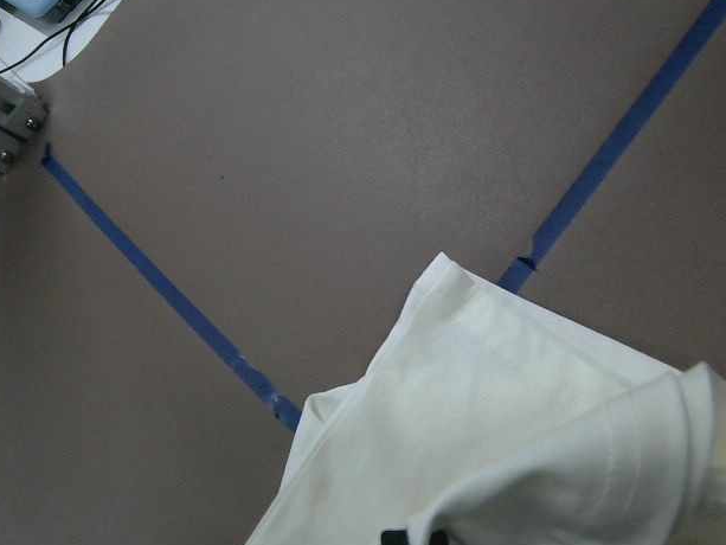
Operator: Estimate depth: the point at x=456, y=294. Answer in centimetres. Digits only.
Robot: 25.4
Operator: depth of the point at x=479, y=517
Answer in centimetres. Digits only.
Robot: 16.2
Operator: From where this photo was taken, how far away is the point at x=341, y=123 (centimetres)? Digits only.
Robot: 31.8
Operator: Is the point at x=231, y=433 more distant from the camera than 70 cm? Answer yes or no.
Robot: no
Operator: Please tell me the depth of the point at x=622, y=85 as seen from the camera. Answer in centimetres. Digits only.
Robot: 25.7
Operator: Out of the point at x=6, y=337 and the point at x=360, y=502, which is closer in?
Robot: point at x=360, y=502
